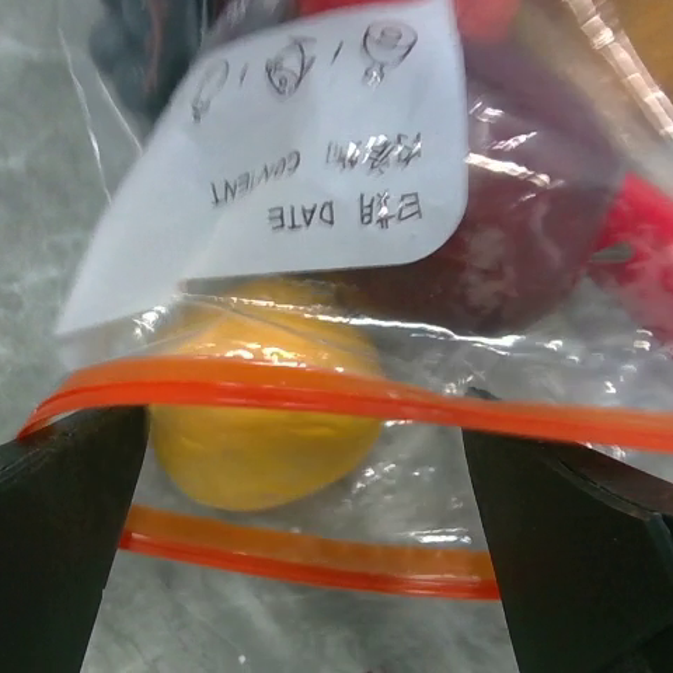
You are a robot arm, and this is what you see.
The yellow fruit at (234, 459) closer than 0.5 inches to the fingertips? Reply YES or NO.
NO
